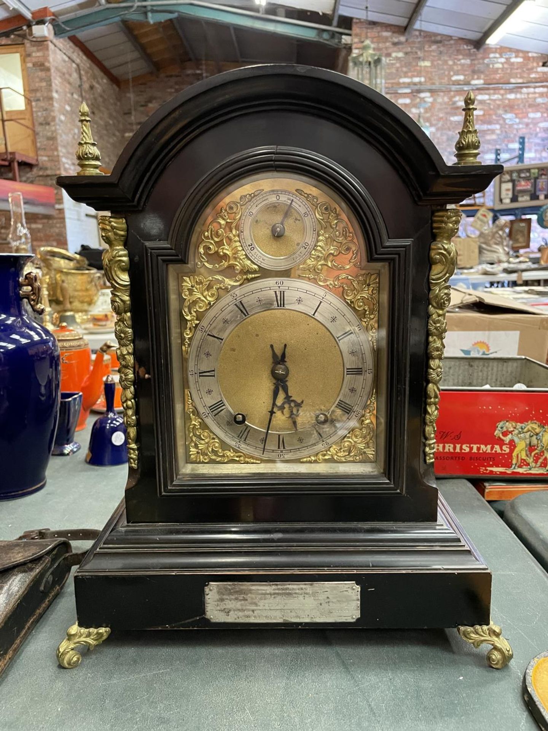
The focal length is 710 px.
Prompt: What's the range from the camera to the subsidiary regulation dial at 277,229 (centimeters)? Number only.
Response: 56.7

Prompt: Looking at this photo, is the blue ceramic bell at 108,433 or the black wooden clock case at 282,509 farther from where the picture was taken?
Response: blue ceramic bell

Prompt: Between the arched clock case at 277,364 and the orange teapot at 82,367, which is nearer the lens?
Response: arched clock case

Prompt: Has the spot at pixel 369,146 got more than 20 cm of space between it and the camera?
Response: Yes

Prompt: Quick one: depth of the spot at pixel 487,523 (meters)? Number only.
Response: 0.748

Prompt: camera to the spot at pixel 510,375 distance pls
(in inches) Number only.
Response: 38.2

